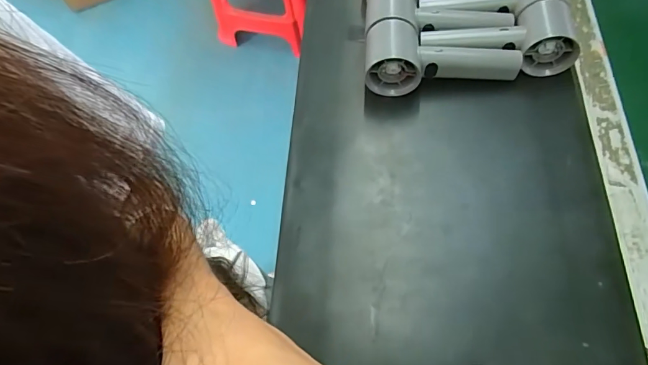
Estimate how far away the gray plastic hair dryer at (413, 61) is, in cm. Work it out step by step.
Endpoints: (365, 57), (522, 57)
Real span ≈ 16.3 cm
Span in the image = 522 - 365 = 157 px
Focal length ≈ 410 px
Depth = focal length × real span / span in the image = 410 × 16.3 / 157 = 42.6 cm
